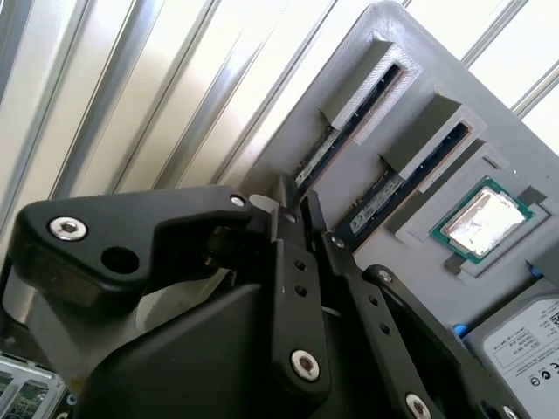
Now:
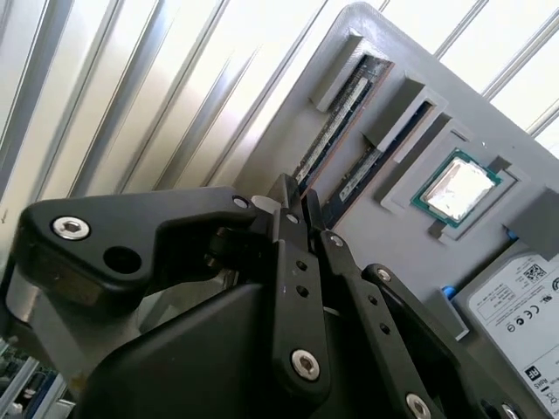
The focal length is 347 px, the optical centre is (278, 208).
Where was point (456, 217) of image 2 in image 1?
[479, 253]
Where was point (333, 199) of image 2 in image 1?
[342, 227]
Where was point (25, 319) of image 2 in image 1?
on the gripper
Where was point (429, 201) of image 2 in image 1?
[450, 234]
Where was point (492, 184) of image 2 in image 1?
[523, 218]
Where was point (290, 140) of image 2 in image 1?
[296, 158]
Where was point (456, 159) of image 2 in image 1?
[485, 188]
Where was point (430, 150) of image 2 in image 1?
[456, 178]
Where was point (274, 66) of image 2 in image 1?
[282, 71]
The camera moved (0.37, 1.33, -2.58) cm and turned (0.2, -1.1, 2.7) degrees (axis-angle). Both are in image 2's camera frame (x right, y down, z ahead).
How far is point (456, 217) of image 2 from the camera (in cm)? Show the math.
Match in image 1: (479, 253)
Lens distortion: small
Without the rotation = (479, 253) rotated by (-0.2, 1.1, -2.7) degrees = (490, 245)
Parallax in x = 490 − 456 = 34 px
Pixels from centre = 490 − 278 = 212 px
Depth = (focal length × move right − pixels from centre × move ahead) ÷ parallax = (347 × 0.37 − 212 × (-2.58)) ÷ 34 = (128.39 − (-546.96)) ÷ 34 = 675.35 ÷ 34 = 19.9 cm
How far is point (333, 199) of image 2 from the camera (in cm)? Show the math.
Match in image 1: (342, 227)
Lens distortion: small
Without the rotation = (342, 227) rotated by (-0.2, 1.1, -2.7) degrees = (350, 225)
Parallax in y = 225 − 199 = 26 px
Pixels from centre = 225 − 208 = 17 px
Depth = (focal length × move down − pixels from centre × move ahead) ÷ parallax = (347 × 1.33 − 17 × (-2.58)) ÷ 26 = (461.51 − (-43.86)) ÷ 26 = 505.37 ÷ 26 = 19.4 cm
